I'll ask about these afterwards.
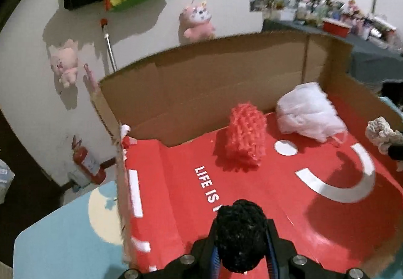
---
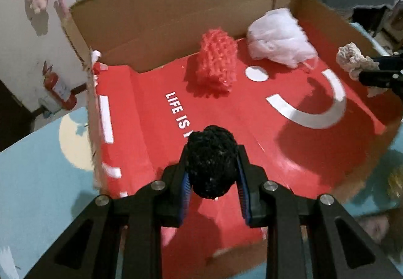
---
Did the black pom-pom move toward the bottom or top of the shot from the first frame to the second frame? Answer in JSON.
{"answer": "top"}
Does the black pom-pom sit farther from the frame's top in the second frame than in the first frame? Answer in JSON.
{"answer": "no"}
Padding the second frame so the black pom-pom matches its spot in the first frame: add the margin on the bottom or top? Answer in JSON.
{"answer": "top"}
